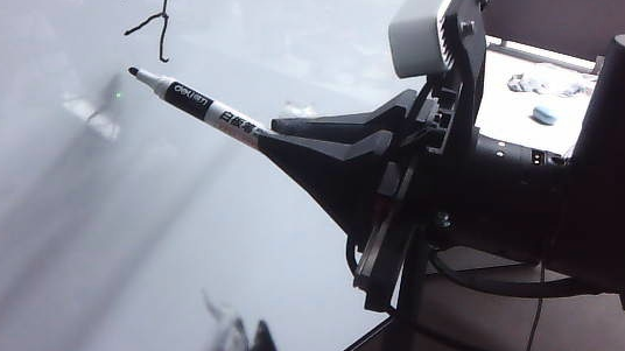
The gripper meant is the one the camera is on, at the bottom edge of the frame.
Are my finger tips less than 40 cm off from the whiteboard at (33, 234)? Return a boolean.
true
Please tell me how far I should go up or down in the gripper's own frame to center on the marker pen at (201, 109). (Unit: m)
down: 0.060 m
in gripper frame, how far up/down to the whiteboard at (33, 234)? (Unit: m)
down: 0.134 m
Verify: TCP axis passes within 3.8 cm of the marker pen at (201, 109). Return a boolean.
false
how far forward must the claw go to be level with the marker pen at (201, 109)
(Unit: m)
roughly 0.211 m
